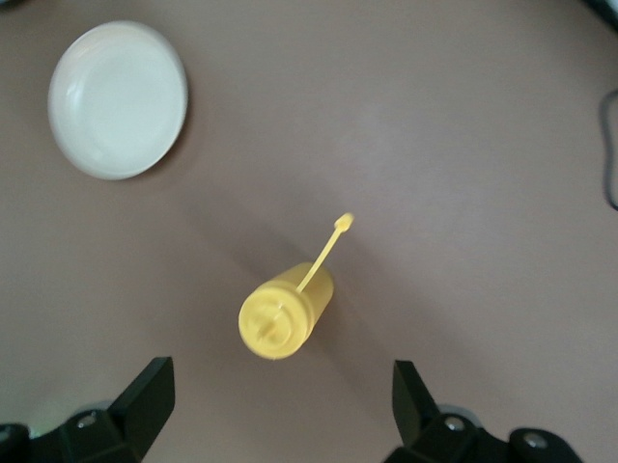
Given the gripper's current pointing direction, how far ahead of the fingertips is the yellow bottle located at 280,313, in centimeters? A rough figure will do. Answer in JSON. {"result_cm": 14}
Is the yellow bottle located at 280,313 located on the left relative to the gripper in this image? Answer in JSON. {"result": true}
